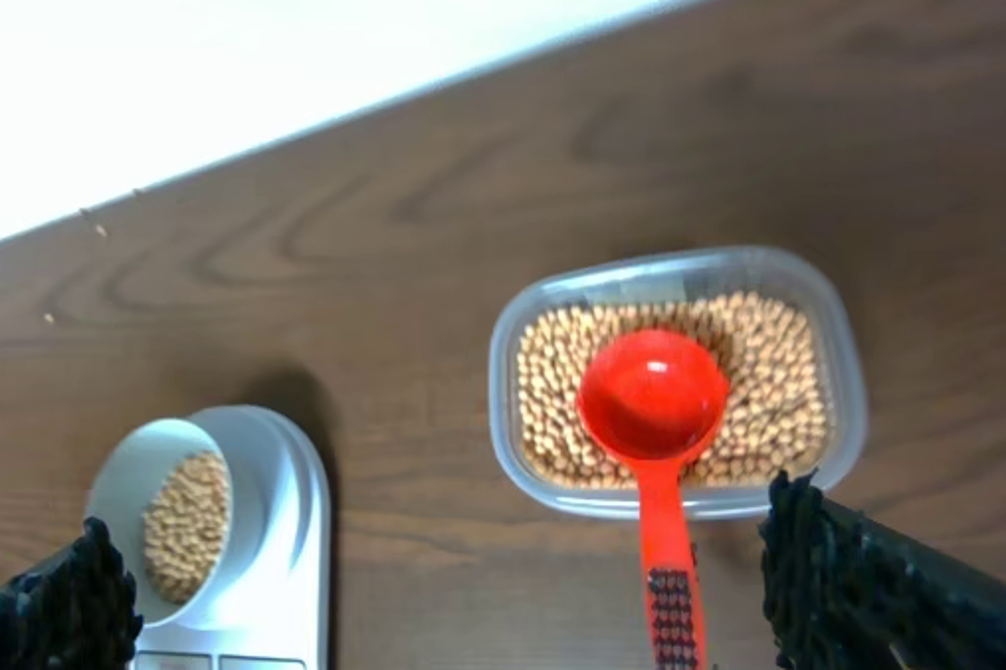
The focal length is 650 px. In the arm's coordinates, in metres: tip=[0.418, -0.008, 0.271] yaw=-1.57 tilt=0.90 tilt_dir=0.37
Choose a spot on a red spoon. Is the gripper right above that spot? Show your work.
Red spoon: pixel (656, 385)
Going straight down, the gripper lands at: (650, 591)
Error right in the image ≈ 0.020 m
Error up in the image ≈ 0.091 m
Image right, in the arm's axes = (cos(yaw), sin(yaw)) = (cos(-1.57), sin(-1.57)) = (0.001, -1.000)
Image up, in the arm's axes = (-sin(yaw), cos(yaw)) = (1.000, 0.001)
Move = error right * image right + error up * image up = 0.020 * (0.001, -1.000) + 0.091 * (1.000, 0.001) = (0.091, -0.020) m
Target = tip + move = (0.418, -0.008) + (0.091, -0.020) = (0.509, -0.028) m
Length of the move = sqrt(0.091^2 + (-0.020)^2) = 0.093 m
Lined up (within 0.02 m)? 0.093 >= 0.02, so no
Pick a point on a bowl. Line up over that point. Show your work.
Bowl: pixel (155, 448)
Going straight down, the gripper lands at: (650, 591)
Error right in the image ≈ -0.291 m
Error up in the image ≈ 0.085 m
Image right, in the arm's axes = (cos(yaw), sin(yaw)) = (cos(-1.57), sin(-1.57)) = (0.001, -1.000)
Image up, in the arm's axes = (-sin(yaw), cos(yaw)) = (1.000, 0.001)
Move = error right * image right + error up * image up = -0.291 * (0.001, -1.000) + 0.085 * (1.000, 0.001) = (0.085, 0.291) m
Target = tip + move = (0.418, -0.008) + (0.085, 0.291) = (0.503, 0.283) m
Length of the move = sqrt(0.085^2 + 0.291^2) = 0.303 m
Lined up already (within 0.02 m)? 0.303 >= 0.02, so no
